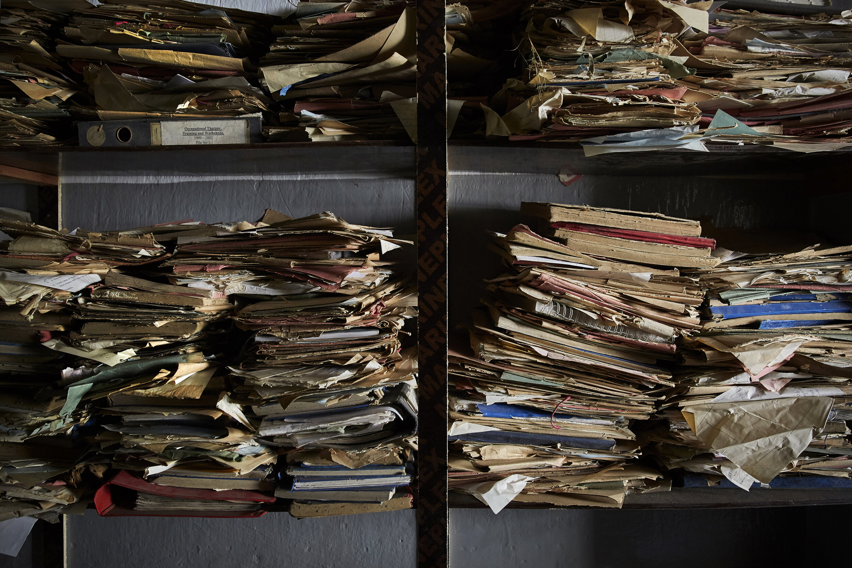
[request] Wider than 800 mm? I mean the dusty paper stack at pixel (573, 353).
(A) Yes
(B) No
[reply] (B)
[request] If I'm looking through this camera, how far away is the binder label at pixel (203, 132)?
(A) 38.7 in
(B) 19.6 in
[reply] (A)
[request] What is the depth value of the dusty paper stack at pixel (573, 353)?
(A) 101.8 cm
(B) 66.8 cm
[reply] (A)
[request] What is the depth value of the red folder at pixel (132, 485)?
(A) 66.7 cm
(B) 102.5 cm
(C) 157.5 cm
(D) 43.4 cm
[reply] (B)
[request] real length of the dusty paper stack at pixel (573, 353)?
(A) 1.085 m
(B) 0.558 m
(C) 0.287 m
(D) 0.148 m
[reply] (B)
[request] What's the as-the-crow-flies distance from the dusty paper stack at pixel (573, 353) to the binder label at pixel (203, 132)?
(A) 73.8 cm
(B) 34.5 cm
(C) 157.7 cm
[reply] (A)
